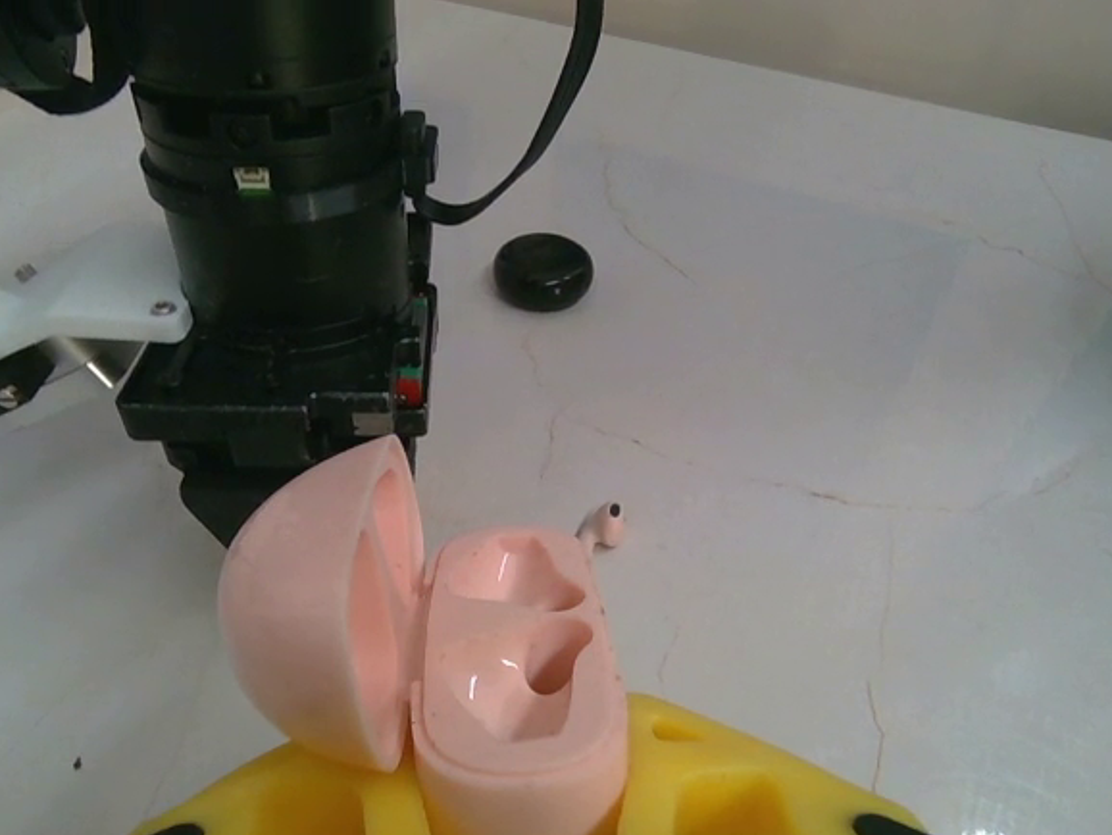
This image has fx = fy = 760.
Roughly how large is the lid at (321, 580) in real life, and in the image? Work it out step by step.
True size ≈ 2.9 cm
Endpoints: (304, 744), (335, 457)
Size in the image = sqrt((335 - 304)^2 + (744 - 457)^2) = 289 px
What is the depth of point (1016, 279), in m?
0.399
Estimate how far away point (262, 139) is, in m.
0.148
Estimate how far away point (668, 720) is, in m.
0.079
